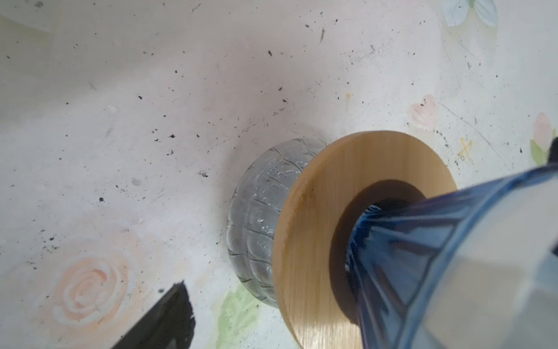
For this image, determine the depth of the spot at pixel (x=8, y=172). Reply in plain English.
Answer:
The spot at pixel (x=8, y=172) appears at a camera distance of 17.7 cm.
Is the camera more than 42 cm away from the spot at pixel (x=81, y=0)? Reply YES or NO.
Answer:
NO
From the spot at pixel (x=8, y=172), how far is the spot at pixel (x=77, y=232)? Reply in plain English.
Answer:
A straight line from the spot at pixel (x=8, y=172) to the spot at pixel (x=77, y=232) would be 4.5 cm long.
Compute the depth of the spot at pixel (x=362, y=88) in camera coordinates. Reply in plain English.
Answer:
From where the picture was taken, the spot at pixel (x=362, y=88) is about 24.3 cm away.
